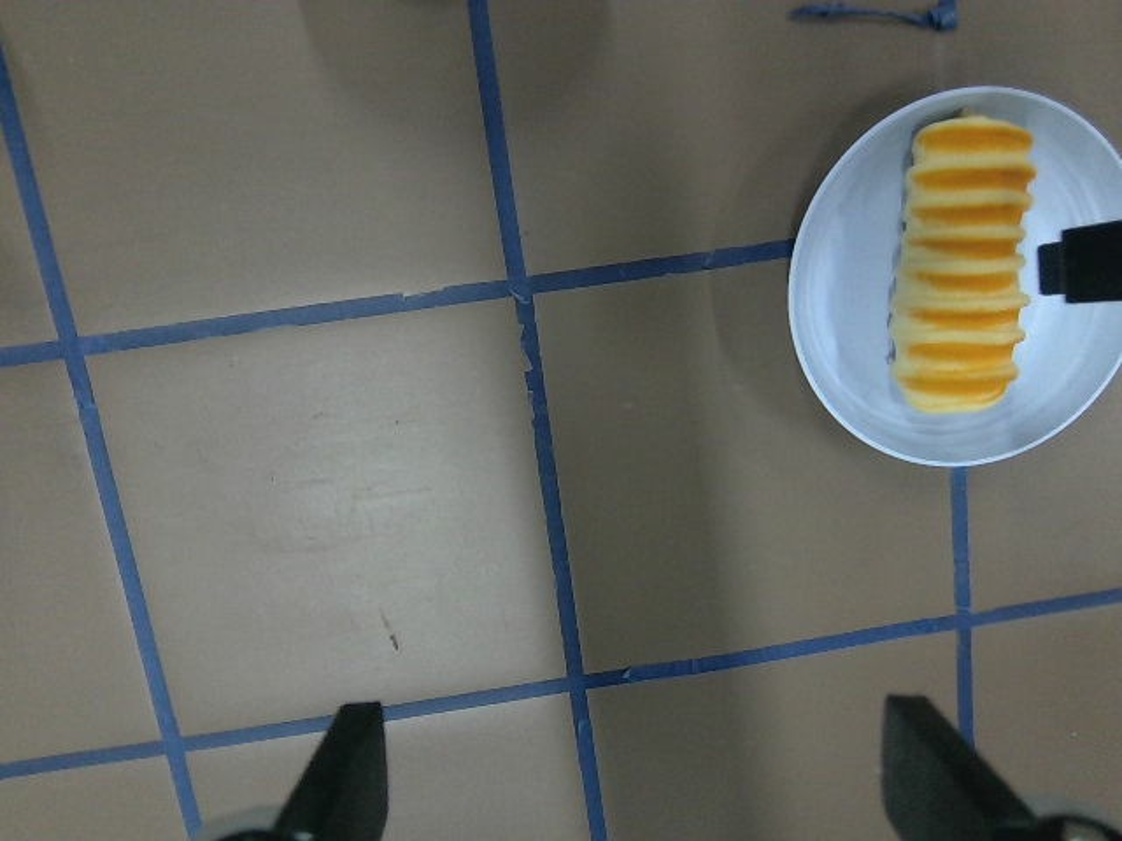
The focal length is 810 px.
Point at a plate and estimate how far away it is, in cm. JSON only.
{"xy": [847, 244], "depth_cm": 44.5}
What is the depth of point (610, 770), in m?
0.504
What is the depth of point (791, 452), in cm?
47.1
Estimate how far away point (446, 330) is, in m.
0.441
